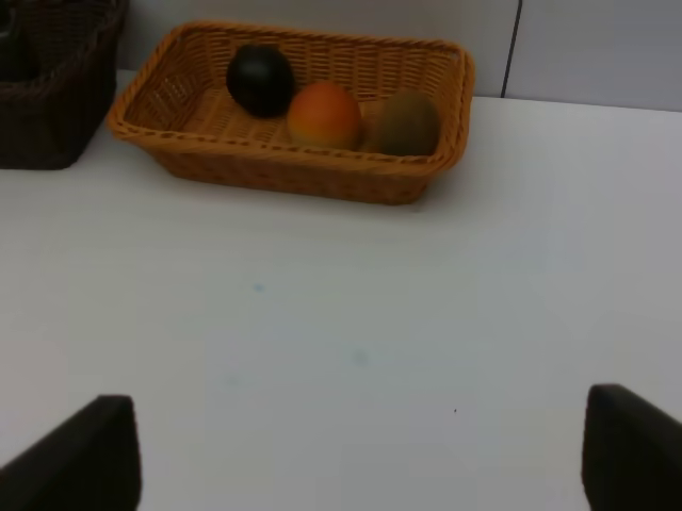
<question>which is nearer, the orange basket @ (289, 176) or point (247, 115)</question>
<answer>the orange basket @ (289, 176)</answer>
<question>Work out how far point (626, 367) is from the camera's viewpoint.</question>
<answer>approximately 439 millimetres</answer>
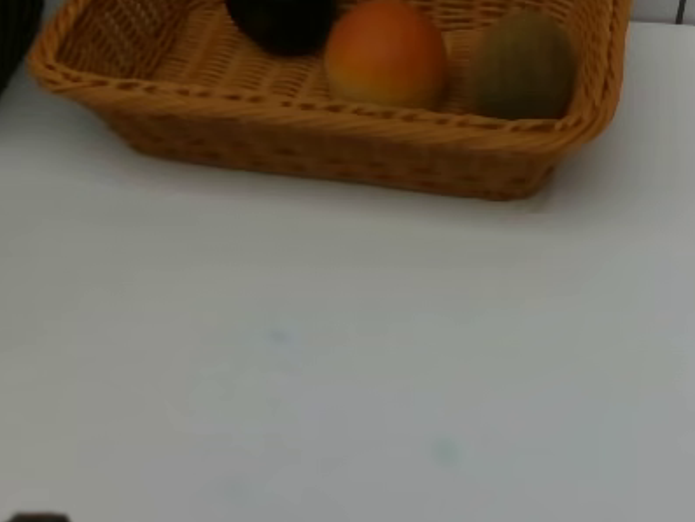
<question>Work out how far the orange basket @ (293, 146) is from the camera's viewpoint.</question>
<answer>approximately 541 millimetres</answer>
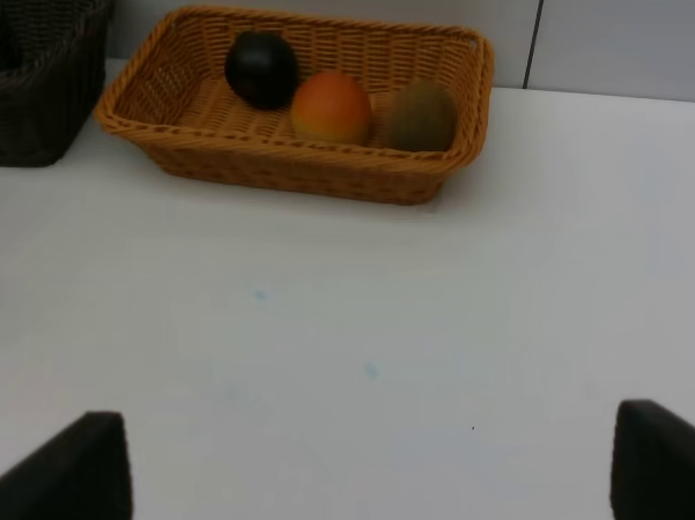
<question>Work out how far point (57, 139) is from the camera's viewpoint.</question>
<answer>approximately 585 millimetres</answer>
